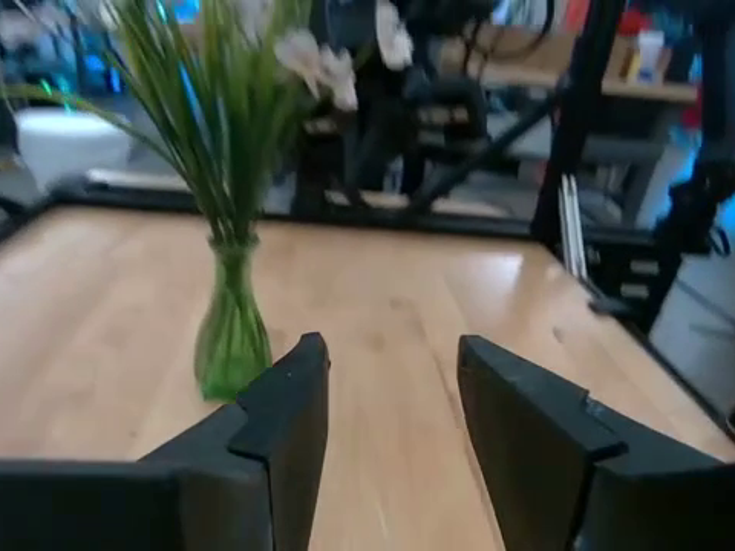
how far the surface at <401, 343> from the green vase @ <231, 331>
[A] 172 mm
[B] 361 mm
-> [A]
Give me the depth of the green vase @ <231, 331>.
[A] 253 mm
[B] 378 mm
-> [B]
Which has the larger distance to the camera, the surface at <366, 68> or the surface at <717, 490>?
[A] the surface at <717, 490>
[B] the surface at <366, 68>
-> [B]
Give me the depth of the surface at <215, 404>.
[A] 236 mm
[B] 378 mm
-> [B]
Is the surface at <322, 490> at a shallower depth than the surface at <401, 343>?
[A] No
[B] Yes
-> [B]
